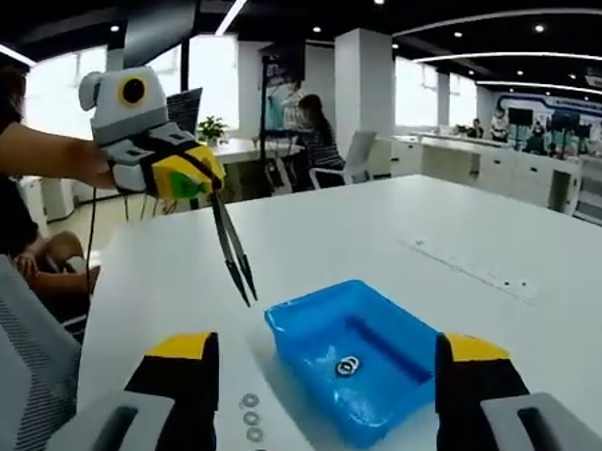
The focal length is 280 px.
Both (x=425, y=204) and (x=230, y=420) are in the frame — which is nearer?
(x=230, y=420)

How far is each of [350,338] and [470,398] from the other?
0.840 ft

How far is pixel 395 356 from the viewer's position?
0.865ft

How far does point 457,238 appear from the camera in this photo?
1.753 ft

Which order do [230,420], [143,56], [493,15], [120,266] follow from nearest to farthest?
[230,420]
[120,266]
[143,56]
[493,15]

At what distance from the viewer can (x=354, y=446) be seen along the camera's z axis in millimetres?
174

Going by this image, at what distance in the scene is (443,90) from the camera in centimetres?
495.8

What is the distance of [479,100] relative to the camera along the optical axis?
5.05 m

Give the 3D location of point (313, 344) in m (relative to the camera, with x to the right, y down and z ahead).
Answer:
(0.011, 0.133, 0.294)

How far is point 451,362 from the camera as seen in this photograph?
3.02 inches

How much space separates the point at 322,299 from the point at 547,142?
19.063ft

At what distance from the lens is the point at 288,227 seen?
631 mm

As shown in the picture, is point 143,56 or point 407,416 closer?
point 407,416

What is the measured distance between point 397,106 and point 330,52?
1623mm

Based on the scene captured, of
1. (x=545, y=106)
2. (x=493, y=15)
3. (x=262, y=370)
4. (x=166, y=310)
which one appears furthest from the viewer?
(x=545, y=106)

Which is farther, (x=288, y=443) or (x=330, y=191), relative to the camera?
(x=330, y=191)

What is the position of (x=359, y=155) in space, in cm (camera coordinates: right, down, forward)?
(47.7, -57.5, 222.2)

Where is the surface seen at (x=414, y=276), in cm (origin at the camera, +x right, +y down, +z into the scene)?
(17.7, 8.3, 41.4)

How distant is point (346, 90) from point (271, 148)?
8.757ft

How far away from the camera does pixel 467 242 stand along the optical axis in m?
0.51

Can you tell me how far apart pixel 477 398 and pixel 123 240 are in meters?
0.70

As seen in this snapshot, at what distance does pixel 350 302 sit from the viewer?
32.6 centimetres

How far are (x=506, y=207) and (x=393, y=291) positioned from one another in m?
0.63
